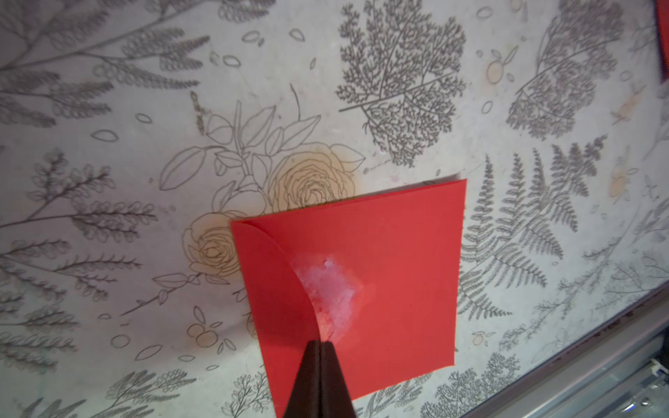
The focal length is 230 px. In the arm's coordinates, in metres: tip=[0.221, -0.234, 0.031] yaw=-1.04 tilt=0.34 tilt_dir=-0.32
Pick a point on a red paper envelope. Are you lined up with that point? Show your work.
Red paper envelope: at (351, 267)
Where the gripper would land: (318, 323)
Error right in the picture ≈ 0.016 m
Error up in the picture ≈ 0.025 m
Picture right, in the arm's axes = (cos(yaw), sin(yaw)) = (cos(-1.04), sin(-1.04)) = (0.506, -0.862)
Picture up, in the arm's axes = (-sin(yaw), cos(yaw)) = (0.862, 0.506)
Move = error right × picture right + error up × picture up = 0.016 × (0.506, -0.862) + 0.025 × (0.862, 0.506) = (0.030, -0.001) m
New position = tip + move = (0.221, -0.234) + (0.030, -0.001) = (0.251, -0.235) m
Distance to move = √(0.030² + (-0.001)²) = 0.030 m
Lined up (within 0.02 m)? 0.030 ≥ 0.02, so no
